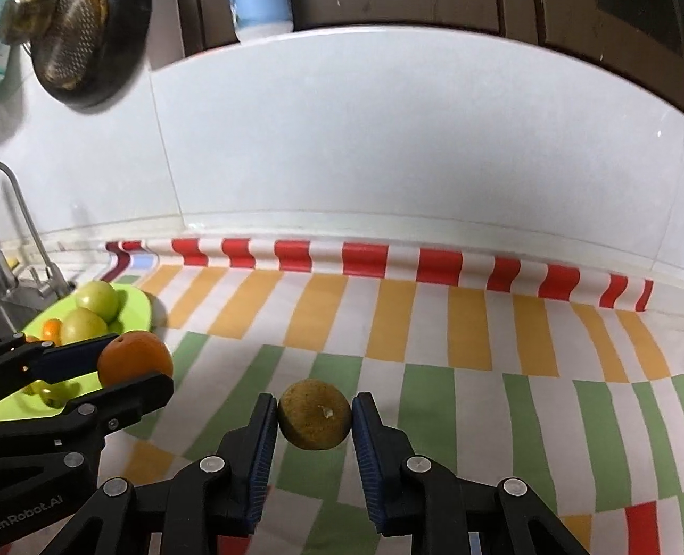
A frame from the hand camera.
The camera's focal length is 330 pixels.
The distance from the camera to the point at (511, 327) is 27 centimetres.
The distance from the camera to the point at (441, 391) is 22 centimetres.
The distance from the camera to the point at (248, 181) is 33 centimetres.
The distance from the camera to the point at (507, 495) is 6 centimetres.
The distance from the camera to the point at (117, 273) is 38 centimetres.
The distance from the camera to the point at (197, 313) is 30 centimetres.
